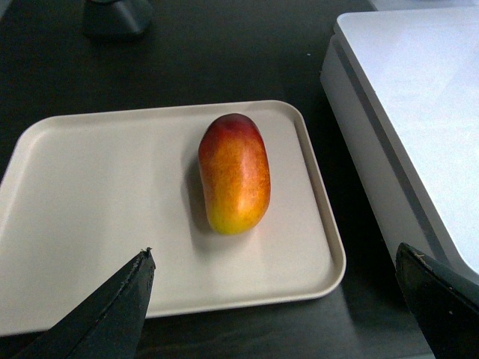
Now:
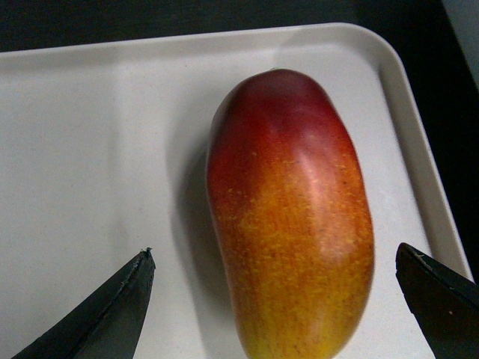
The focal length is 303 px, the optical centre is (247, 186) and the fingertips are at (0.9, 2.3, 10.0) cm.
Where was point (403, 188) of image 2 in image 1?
[303, 176]
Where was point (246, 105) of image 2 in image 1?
[216, 124]
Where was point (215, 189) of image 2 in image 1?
[201, 154]
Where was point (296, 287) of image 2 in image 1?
[229, 182]
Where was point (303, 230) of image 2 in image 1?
[233, 161]
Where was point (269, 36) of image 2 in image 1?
[236, 106]
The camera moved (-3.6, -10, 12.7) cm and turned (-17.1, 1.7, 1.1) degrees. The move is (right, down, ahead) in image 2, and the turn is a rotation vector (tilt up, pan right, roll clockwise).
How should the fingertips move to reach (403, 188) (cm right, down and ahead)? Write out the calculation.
In image 1: (303, 176)
Lens distortion: small
Corrected for the turn = (303, 176) rotated by (17.1, -1.7, -1.1) degrees = (296, 81)
Shift in x = 296 - 403 = -107 px
Pixels from centre = 296 - 247 = 49 px
Depth = (focal length · move right - pixels from centre · move ahead) / shift = (303 · (-3.6) - 49 · 12.7) / (-107) = (-1090.8 - 622.3) / (-107) = -1713.1 / (-107) = 16.0 cm
Right of the camera = (x - centre x) · depth / focal length = (403 - 247) · 16.0 / 303 = 8.2 cm
Down from the camera = (y - centre y) · depth / focal length = (188 - 186) · 16.0 / 303 = 0.1 cm
Offset = (right, down, depth) - fingertips = (8.2, 0.1, 16.0) - (0.9, 2.3, 10.0) = (7.3, -2.2, 6.0) cm
Between the fingers? no
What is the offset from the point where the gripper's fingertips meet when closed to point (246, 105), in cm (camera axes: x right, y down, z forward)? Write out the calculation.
In image 1: (216, 124)
Lens distortion: small
Corrected for the turn = (216, 124) rotated by (17.1, -1.7, -1.1) degrees = (200, 21)
Shift in y = 21 - 105 = -84 px
Pixels from centre = 21 - 186 = -165 px
Depth = (focal length · move down - pixels from centre · move ahead) / shift = (303 · (-10) - (-165) · 12.7) / (-84) = (-3030 - (-2095.5)) / (-84) = -934.5 / (-84) = 11.1 cm
Right of the camera = (x - centre x) · depth / focal length = (246 - 247) · 11.1 / 303 = 0.0 cm
Down from the camera = (y - centre y) · depth / focal length = (105 - 186) · 11.1 / 303 = -3.0 cm
Offset = (right, down, depth) - fingertips = (0.0, -3.0, 11.1) - (0.9, 2.3, 10.0) = (-0.9, -5.3, 1.1) cm
Between the fingers? no
